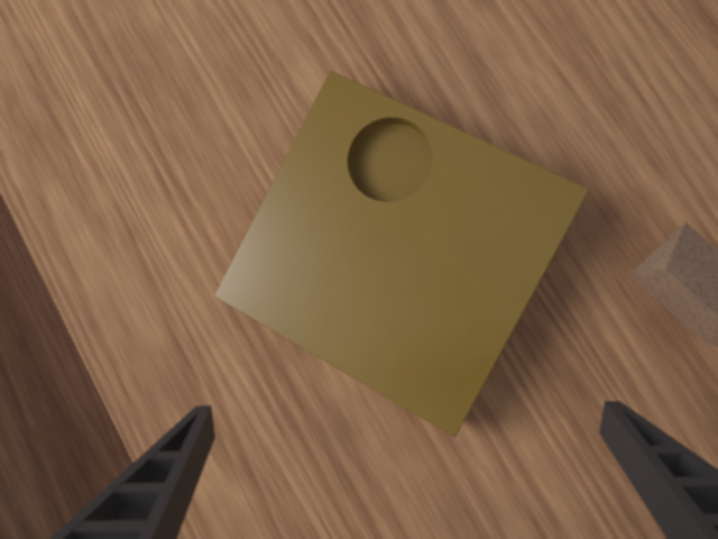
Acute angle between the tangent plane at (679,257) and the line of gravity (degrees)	37
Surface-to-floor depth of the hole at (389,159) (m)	0.010
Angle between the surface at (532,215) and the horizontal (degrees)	0
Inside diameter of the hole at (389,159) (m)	0.041
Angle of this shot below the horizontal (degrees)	78
